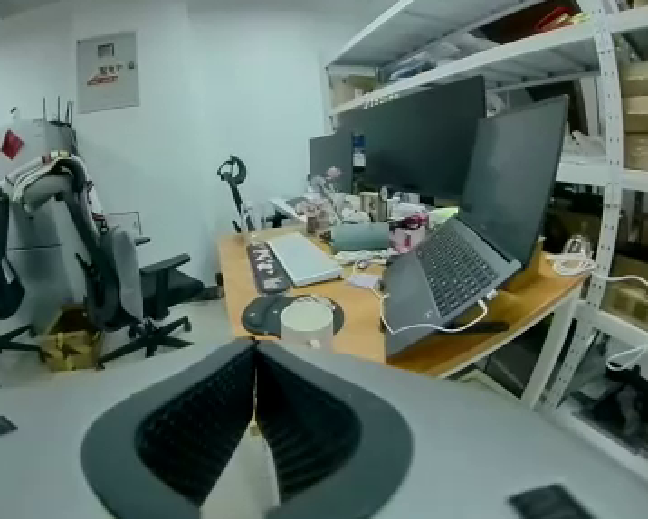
Say whether the cup near 304,324 sits closer to the lens than the point at 451,6 does. Write 1 for yes and 0 for no.
1
Say whether the point at 292,56 sits closer to the lens than the desk near 437,357 does. Write 1 for yes and 0 for no.
0
Say whether the point at 377,8 sits closer to the lens than the point at 85,190 does. Write 1 for yes and 0 for no.
0
For the log: distance between the point at 377,8 and the desk near 437,357?
The distance is about 2890mm.
how far the point at 37,76 from the cup near 304,324
They're about 2735mm apart.
the depth at the point at 218,161?
Roughly 1891mm from the viewpoint.
Quick check: how far is the point at 165,239 from the point at 85,190?
Best guess: 1024mm.
